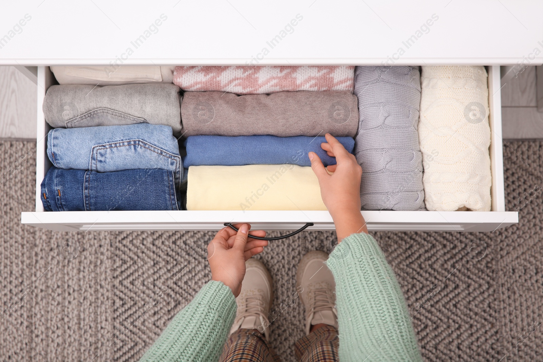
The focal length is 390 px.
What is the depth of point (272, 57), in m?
0.569
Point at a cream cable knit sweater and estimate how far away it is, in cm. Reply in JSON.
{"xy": [455, 138], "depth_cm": 65.0}
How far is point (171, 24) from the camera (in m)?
0.576
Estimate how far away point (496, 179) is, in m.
0.661
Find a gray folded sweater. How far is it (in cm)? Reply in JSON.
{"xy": [270, 113], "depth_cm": 67.1}
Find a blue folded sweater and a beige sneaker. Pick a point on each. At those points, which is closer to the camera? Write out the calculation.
Blue folded sweater: at (258, 150), depth ≈ 68.1 cm
Beige sneaker: at (316, 290), depth ≈ 93.5 cm
Depths: 68.1 < 93.5
Closer to the camera: blue folded sweater
